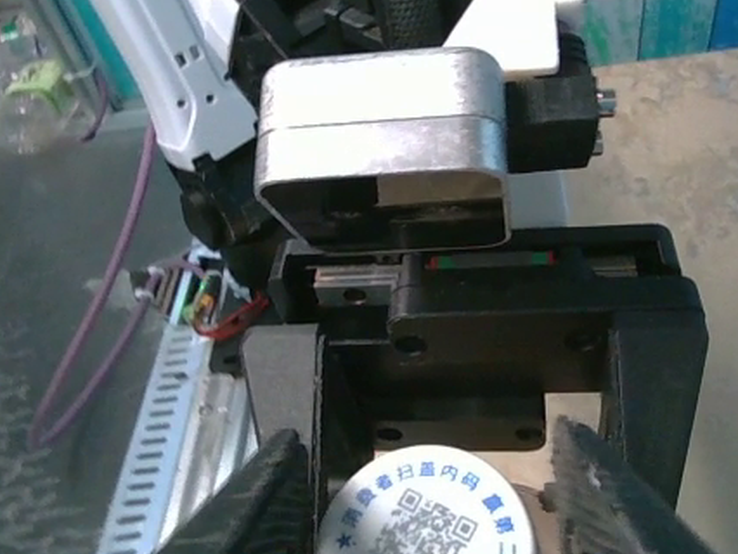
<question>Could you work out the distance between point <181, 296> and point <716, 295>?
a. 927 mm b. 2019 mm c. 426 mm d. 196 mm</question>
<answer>c. 426 mm</answer>
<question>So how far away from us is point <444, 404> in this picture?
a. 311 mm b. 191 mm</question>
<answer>b. 191 mm</answer>
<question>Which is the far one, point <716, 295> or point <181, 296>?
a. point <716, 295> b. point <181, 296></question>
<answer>b. point <181, 296></answer>
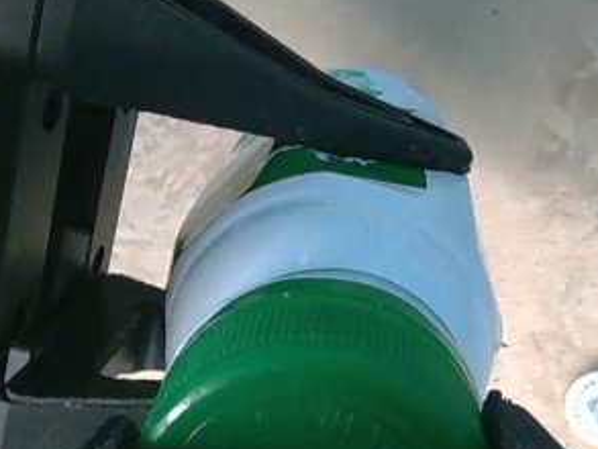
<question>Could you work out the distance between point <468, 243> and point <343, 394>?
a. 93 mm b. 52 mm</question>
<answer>b. 52 mm</answer>
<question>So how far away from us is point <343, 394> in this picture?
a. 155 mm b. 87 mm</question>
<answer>b. 87 mm</answer>
